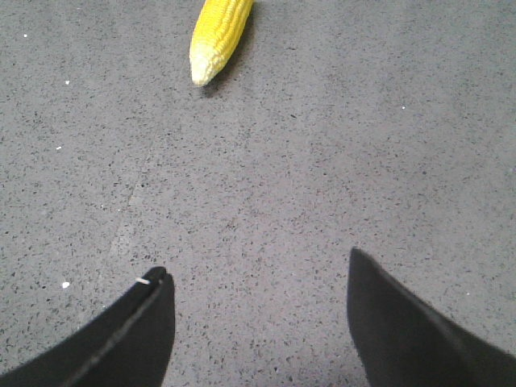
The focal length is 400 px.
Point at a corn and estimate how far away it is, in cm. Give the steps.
Pixel: (218, 36)
Edge pixels: (193, 30), (236, 47)
Size in the image = sqrt((236 - 193)^2 + (47 - 30)^2) = 46 px
True size ≈ 4.5 cm
Depth = focal length * true size / size in the image = 400 * 4.5 / 46 = 39.1 cm
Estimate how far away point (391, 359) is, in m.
0.087
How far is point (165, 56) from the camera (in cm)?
43.3
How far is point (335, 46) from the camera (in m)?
0.443
